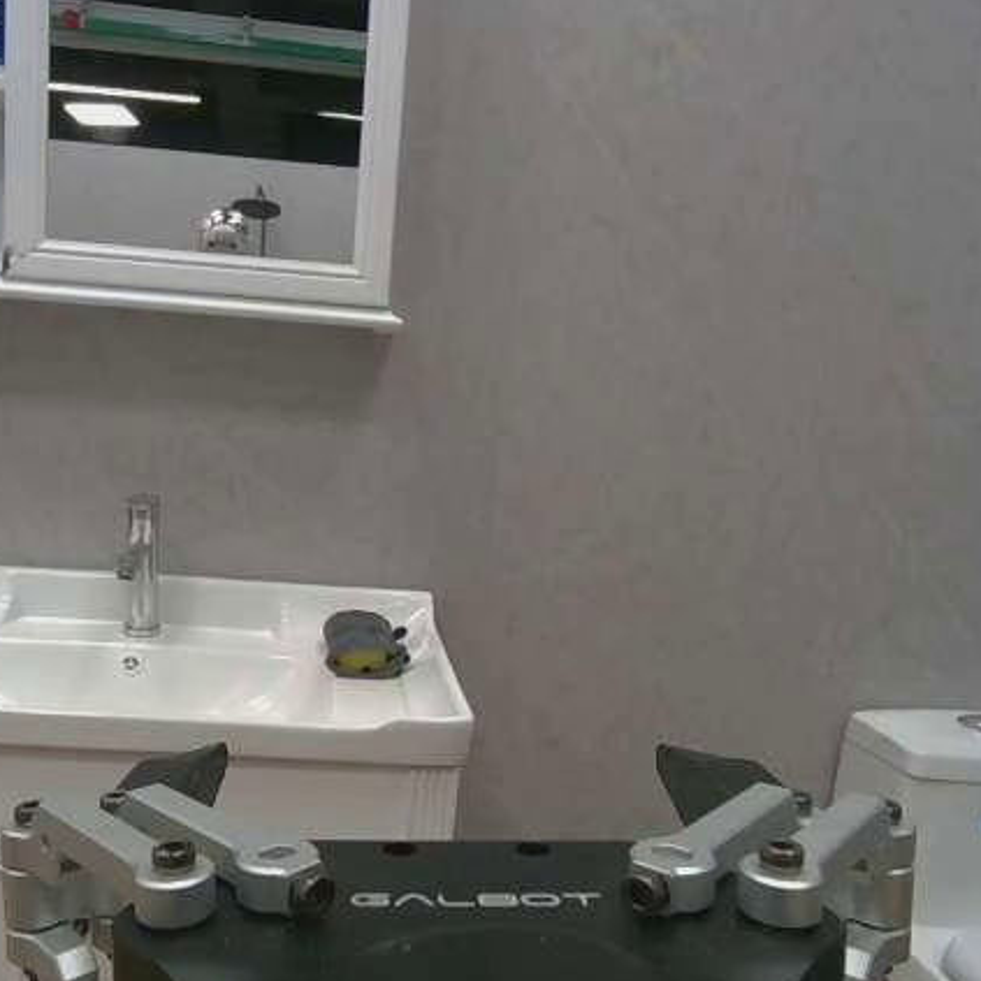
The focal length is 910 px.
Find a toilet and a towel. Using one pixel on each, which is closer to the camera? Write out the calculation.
Toilet: pixel (968, 791), depth ≈ 127.1 cm
Towel: pixel (360, 643), depth ≈ 114.4 cm
Comparison: 114.4 < 127.1
Answer: towel
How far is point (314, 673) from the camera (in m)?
1.169
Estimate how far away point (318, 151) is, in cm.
114.9
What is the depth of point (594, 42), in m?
1.228
